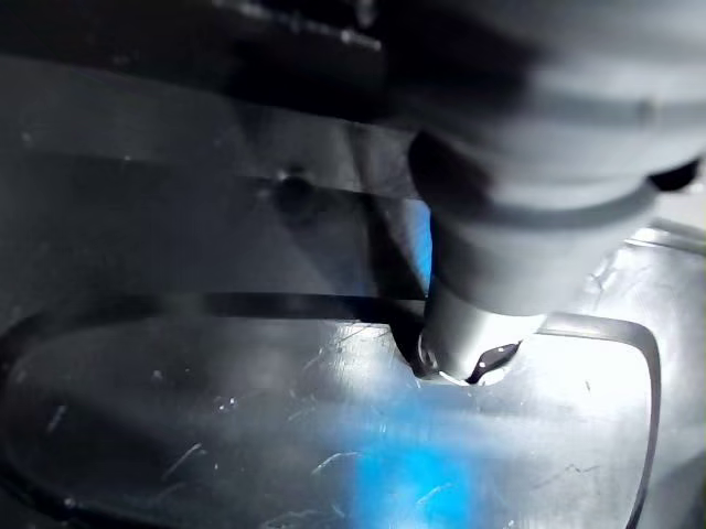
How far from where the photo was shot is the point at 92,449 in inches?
4.40

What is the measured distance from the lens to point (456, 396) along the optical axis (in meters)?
0.118

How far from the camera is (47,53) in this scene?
9.4 centimetres

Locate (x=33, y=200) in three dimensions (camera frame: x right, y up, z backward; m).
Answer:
(-0.101, 0.023, -0.102)

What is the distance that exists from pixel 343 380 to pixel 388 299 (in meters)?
0.031

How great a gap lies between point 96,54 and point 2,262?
7.0 cm

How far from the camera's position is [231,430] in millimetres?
113

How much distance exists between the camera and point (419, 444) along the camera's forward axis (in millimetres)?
120

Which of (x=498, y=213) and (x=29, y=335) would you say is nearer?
(x=498, y=213)

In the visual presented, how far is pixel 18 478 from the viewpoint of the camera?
110mm

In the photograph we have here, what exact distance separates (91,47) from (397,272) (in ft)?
0.364

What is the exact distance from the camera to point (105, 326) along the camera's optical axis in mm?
105

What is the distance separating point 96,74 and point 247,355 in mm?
96

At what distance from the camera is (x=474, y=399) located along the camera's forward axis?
12.1 cm

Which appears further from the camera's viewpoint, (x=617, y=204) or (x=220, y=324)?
(x=220, y=324)

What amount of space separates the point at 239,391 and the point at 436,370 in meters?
0.064

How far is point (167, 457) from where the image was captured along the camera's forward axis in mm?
113

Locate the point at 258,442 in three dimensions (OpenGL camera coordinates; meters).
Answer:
(-0.036, -0.058, -0.114)

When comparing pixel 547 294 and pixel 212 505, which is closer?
pixel 547 294

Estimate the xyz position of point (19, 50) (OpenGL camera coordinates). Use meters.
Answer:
(-0.098, 0.064, -0.092)
